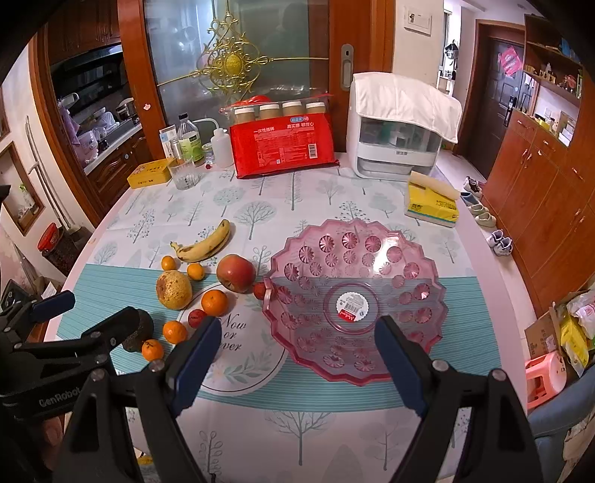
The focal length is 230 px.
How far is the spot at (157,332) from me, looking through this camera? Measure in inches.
13.1in

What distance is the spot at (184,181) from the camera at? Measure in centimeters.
61.5cm

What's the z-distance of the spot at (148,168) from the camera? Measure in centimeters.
67.5cm

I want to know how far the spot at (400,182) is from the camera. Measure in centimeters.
61.3cm

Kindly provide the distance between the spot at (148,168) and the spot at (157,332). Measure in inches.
24.5in

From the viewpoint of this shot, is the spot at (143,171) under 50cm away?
No

